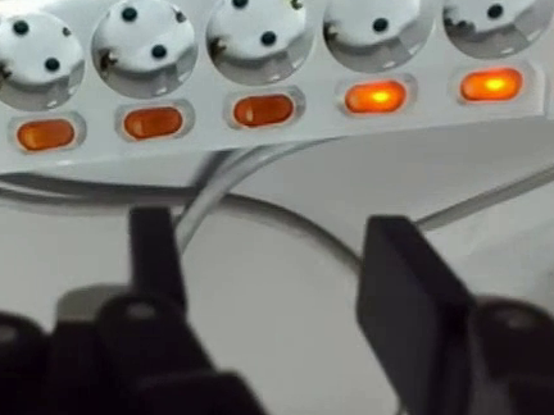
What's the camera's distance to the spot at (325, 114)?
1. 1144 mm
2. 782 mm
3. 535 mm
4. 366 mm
4.
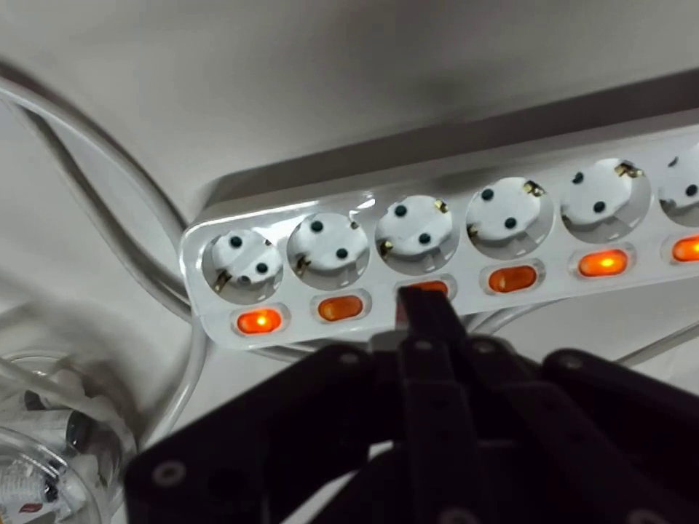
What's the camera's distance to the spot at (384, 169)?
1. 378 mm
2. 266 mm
2.
